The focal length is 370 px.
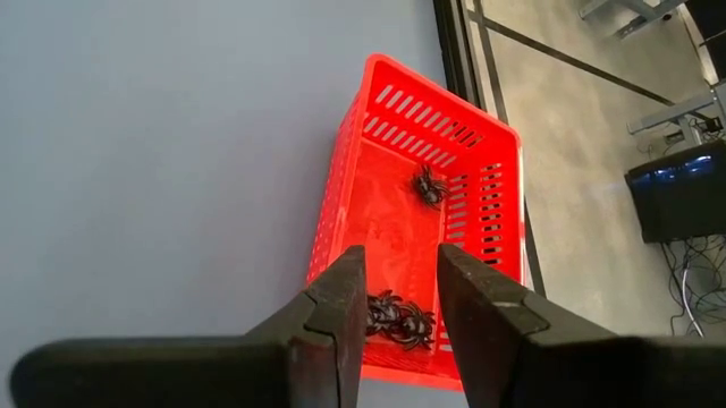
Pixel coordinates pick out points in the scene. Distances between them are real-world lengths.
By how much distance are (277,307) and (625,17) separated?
3.68 meters

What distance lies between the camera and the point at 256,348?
35 millimetres

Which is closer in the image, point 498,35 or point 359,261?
point 359,261

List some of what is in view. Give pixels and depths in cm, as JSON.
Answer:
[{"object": "red bin", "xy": [420, 217], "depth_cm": 24.6}]

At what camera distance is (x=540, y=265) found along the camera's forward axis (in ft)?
5.10

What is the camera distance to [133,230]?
0.16 metres

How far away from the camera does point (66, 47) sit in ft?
0.56

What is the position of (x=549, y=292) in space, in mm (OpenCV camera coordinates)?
(783, 375, 1537)

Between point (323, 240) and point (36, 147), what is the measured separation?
128mm

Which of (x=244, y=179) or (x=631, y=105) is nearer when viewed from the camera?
(x=244, y=179)

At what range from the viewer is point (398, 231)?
0.23 m

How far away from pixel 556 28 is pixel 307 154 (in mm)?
2635

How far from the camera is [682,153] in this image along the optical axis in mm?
2035

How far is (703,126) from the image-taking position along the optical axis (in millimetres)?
2277

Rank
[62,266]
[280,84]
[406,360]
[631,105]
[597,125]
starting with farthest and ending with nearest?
[631,105] → [597,125] → [280,84] → [406,360] → [62,266]

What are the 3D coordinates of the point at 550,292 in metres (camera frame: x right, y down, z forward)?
(0.790, 0.376, 1.541)

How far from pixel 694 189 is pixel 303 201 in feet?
8.38

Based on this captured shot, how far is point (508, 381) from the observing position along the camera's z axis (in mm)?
63
